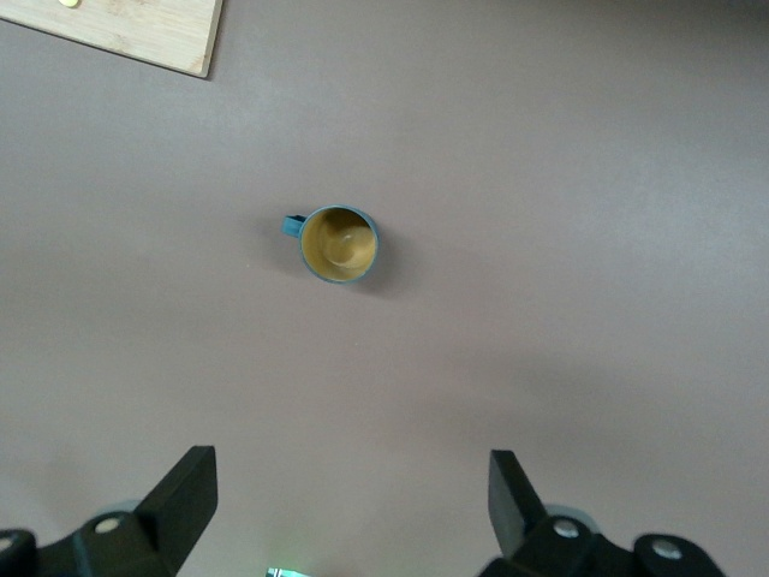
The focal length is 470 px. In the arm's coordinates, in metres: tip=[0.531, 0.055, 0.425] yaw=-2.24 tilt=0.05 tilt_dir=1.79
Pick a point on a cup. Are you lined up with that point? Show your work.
Cup: at (338, 237)
Going straight down, the gripper lands at: (386, 285)
Offset right in the image ~ -0.059 m
Offset up in the image ~ 0.060 m
Image right, in the arm's axes = (cos(yaw), sin(yaw)) = (cos(-2.24), sin(-2.24)) = (-0.620, -0.784)
Image up, in the arm's axes = (-sin(yaw), cos(yaw)) = (0.784, -0.620)
Move = offset right * image right + offset up * image up = -0.059 * (-0.620, -0.784) + 0.060 * (0.784, -0.620) = (0.084, 0.009) m
Goal = tip + move = (0.531, 0.055) + (0.084, 0.009) = (0.615, 0.064) m
Distance to move = sqrt(0.084**2 + 0.009**2) = 0.084 m
Lined up (within 0.02 m)? 0.084 >= 0.02, so no
